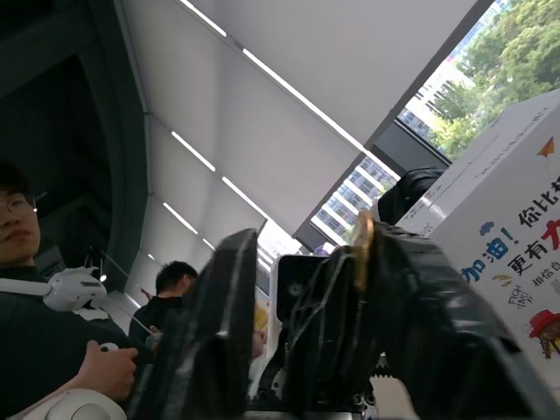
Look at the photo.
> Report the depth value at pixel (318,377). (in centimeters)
roughly 10.3 centimeters
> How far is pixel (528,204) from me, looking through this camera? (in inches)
roughly 9.0 inches
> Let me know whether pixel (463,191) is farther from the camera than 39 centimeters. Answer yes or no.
no
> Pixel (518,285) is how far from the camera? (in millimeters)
roughly 231 millimeters
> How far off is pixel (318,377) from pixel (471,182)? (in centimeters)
roughly 20.9 centimeters
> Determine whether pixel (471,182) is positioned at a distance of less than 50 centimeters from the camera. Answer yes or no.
yes
